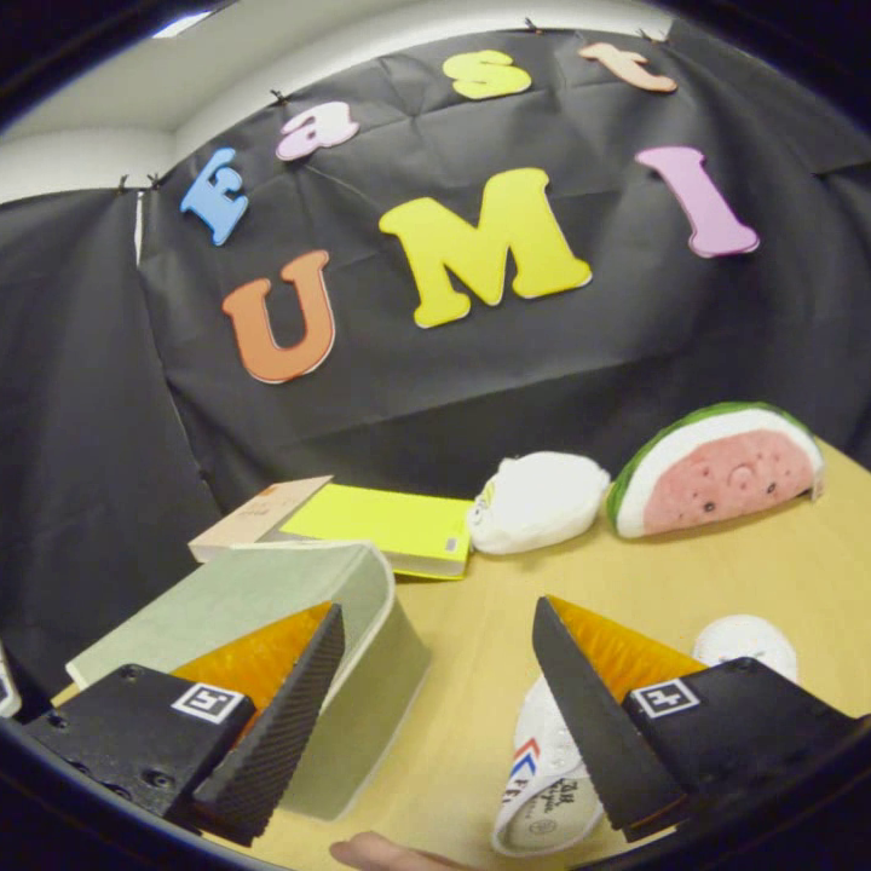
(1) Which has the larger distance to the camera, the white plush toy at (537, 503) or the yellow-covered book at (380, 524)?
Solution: yellow-covered book
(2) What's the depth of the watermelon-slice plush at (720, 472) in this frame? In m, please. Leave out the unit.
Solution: 0.354
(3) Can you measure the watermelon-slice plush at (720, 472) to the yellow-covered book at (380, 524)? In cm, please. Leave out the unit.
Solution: 43.4
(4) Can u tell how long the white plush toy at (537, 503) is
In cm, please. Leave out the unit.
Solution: 18.6
